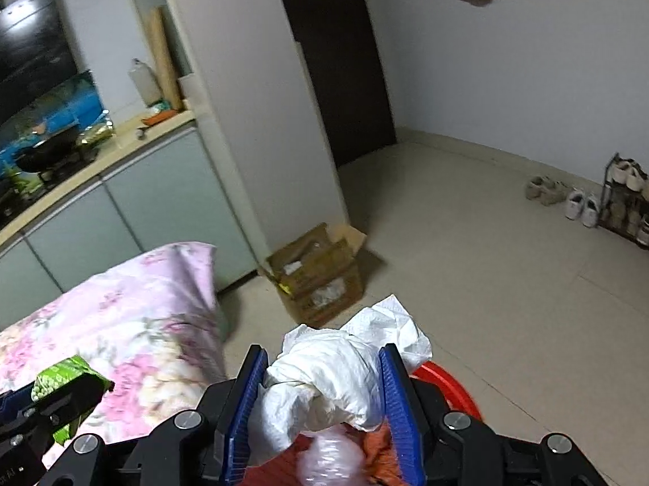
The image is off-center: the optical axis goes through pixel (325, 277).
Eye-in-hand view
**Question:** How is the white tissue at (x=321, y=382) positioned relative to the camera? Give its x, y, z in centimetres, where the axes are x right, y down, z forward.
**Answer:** [0.0, 3.4, 10.2]

